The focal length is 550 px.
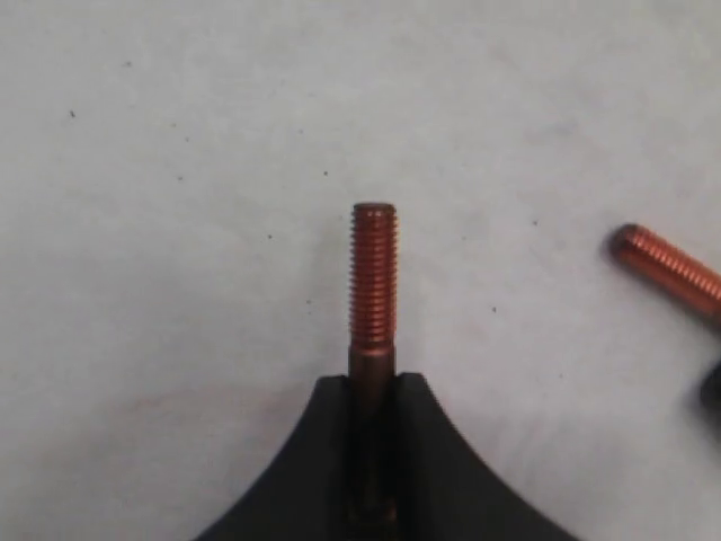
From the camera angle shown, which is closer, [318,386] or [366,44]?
[318,386]

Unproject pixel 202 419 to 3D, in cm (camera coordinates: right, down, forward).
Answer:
(-4.3, 4.5, 14.6)

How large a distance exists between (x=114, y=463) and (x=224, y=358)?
0.041 metres

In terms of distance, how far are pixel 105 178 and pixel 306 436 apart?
8.9cm

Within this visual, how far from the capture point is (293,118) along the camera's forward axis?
0.137 m

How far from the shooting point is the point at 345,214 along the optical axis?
13.9 centimetres

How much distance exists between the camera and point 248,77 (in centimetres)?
13.7

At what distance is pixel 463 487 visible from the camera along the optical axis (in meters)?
0.076

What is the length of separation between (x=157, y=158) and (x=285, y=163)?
32mm

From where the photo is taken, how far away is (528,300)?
0.461ft

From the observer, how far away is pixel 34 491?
14.9cm

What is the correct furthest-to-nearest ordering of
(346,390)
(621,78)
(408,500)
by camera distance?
(621,78) > (346,390) > (408,500)

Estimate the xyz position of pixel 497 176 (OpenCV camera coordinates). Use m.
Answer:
(0.032, -0.018, 0.137)

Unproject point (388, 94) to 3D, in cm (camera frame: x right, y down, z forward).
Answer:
(0.5, -3.8, 13.6)

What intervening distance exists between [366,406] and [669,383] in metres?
0.083

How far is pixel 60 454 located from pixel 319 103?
114mm

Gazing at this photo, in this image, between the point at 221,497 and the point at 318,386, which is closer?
the point at 318,386

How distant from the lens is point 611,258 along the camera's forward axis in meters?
0.139

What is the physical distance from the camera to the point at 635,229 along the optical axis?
0.133 metres

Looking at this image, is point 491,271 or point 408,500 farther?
point 491,271

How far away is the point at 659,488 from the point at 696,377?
0.101 ft

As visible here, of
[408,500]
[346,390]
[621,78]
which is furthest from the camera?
[621,78]

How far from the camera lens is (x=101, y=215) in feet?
0.464
